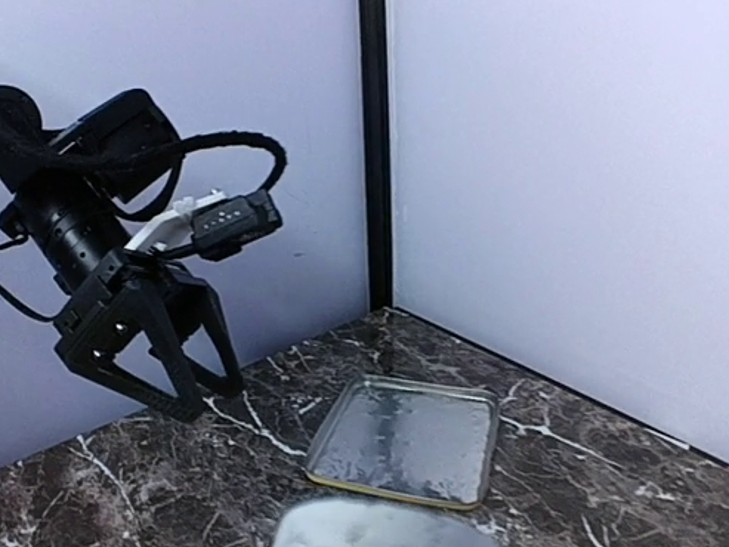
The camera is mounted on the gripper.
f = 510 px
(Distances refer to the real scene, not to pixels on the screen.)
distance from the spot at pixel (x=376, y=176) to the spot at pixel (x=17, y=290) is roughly 54 centimeters
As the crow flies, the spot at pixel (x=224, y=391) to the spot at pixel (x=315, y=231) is 45 centimeters.
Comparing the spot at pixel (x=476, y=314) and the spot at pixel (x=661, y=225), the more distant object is the spot at pixel (x=476, y=314).
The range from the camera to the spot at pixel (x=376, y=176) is 79 centimeters.
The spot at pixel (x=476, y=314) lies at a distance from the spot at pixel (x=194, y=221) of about 52 centimeters.
